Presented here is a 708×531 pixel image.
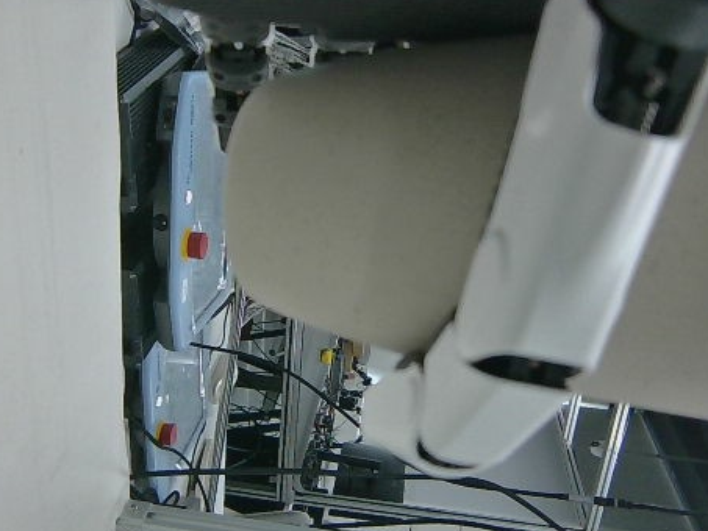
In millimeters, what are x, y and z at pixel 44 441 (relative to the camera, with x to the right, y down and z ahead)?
(-225, 127, 533)

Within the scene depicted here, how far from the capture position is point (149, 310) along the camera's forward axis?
762 millimetres

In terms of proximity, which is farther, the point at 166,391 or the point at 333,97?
the point at 166,391

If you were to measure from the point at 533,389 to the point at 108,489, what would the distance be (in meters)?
0.659

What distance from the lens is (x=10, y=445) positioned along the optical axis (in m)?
0.486

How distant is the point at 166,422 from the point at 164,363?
0.273 feet

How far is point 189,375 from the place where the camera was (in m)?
1.057

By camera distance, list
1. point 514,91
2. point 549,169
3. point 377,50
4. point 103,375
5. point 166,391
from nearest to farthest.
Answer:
point 549,169 < point 514,91 < point 377,50 < point 103,375 < point 166,391

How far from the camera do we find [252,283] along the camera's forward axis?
12.2cm

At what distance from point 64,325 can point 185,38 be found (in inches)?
14.74

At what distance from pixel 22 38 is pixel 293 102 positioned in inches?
15.15

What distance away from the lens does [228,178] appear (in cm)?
11.8

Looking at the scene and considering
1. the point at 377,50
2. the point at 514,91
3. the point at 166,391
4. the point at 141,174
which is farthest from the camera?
the point at 166,391

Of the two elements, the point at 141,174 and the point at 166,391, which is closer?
the point at 141,174

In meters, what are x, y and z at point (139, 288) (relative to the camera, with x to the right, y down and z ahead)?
(-0.215, 0.022, 0.729)

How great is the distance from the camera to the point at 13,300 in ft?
1.521

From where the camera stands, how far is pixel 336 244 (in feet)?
0.360

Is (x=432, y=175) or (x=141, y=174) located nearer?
(x=432, y=175)

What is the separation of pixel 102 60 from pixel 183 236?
0.233 metres

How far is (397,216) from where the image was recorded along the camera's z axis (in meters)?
0.105

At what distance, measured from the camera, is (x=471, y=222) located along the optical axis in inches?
3.99

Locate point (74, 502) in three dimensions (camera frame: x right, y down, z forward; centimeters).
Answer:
(-22.8, 19.3, 60.2)

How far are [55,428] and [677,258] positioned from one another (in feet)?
1.767
